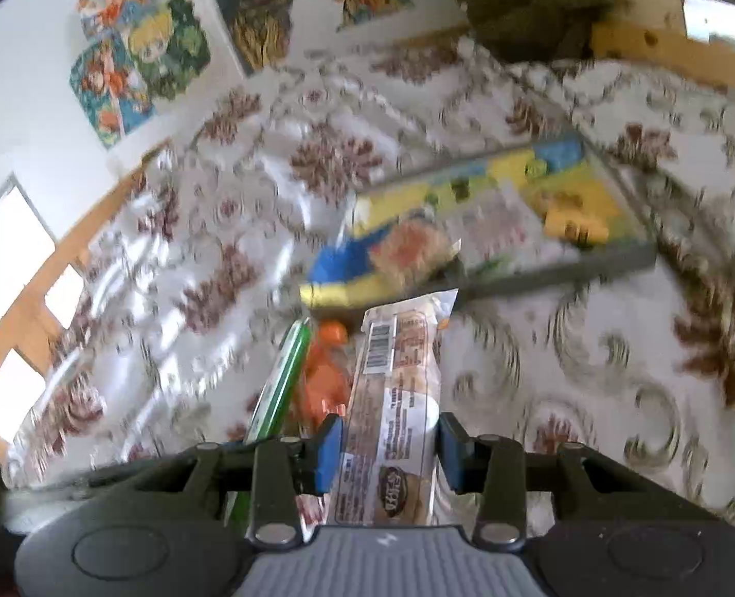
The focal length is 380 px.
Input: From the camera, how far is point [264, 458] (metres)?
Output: 0.080 m
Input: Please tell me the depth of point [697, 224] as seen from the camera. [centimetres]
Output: 26.2 cm
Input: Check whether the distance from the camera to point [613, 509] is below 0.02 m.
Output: no
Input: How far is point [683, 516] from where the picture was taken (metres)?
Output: 0.042 m
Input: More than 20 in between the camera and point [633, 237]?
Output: no
